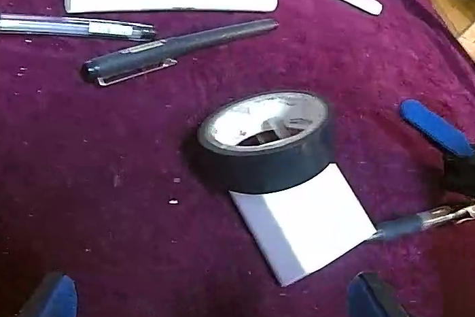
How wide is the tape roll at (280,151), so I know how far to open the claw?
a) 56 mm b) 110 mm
a) 56 mm
